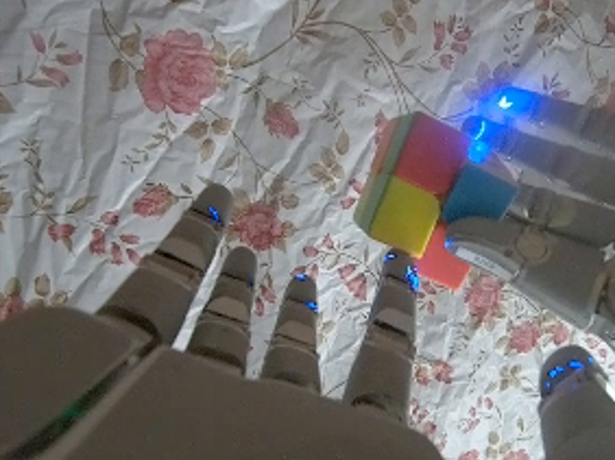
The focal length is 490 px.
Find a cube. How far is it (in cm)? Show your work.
Location: (483, 188)
Edge pixels: (451, 192), (516, 189)
Size in pixels = sqrt((516 - 451)^2 + (192 - 189)^2) = 65 px
Actual size ≈ 2.6 cm
Distance from the camera = focal length * actual size / size in pixels = 490 * 2.6 / 65 = 19.6 cm
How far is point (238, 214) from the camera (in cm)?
58.6
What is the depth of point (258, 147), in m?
0.569
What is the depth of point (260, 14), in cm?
53.1
